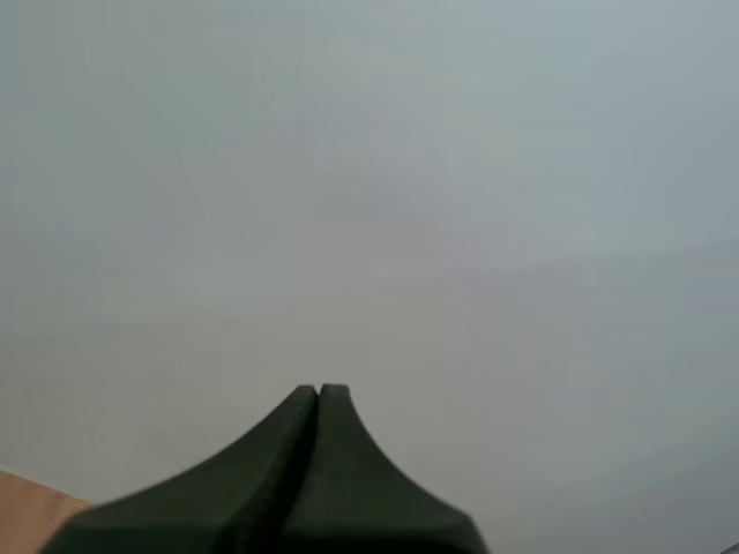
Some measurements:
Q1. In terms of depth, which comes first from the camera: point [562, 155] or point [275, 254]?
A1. point [562, 155]

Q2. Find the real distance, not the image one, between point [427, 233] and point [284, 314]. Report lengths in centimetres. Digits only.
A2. 10.7

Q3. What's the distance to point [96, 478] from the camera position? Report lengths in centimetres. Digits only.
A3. 41.5

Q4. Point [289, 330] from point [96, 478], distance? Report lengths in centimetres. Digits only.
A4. 28.1

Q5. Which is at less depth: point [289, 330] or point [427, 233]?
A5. point [427, 233]

